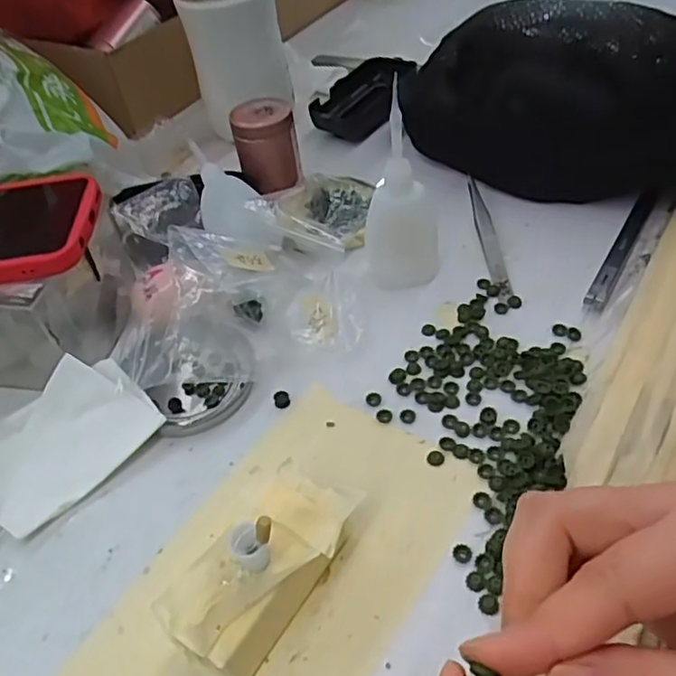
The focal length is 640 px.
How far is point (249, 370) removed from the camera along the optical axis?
35.9cm

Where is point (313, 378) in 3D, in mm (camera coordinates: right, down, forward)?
(-14, 22, 353)

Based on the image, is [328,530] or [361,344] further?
[361,344]

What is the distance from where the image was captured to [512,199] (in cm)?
45.2

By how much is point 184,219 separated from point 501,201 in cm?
22.3

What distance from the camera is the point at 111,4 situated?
1.780 feet

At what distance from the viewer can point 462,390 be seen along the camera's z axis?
1.110 ft

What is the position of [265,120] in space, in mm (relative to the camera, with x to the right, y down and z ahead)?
(-50, -149, 437)

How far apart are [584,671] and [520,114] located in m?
0.361

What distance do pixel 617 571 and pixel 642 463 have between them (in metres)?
0.145

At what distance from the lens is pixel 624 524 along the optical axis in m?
0.189

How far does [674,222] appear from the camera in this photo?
399 mm

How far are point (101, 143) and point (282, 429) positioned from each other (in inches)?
10.21

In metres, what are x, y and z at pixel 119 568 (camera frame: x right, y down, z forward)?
(-0.100, 0.105, 0.291)

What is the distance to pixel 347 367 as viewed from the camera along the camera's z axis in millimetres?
356

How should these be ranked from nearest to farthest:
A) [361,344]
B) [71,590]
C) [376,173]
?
1. [71,590]
2. [361,344]
3. [376,173]

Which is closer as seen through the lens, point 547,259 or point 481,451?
point 481,451

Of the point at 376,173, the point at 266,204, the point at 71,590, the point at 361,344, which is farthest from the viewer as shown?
the point at 376,173

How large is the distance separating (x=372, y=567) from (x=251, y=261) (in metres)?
0.196

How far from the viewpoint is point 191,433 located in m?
0.340

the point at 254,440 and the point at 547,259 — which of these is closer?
the point at 254,440

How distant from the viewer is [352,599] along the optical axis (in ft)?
0.883

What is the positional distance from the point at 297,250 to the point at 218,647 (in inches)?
9.64
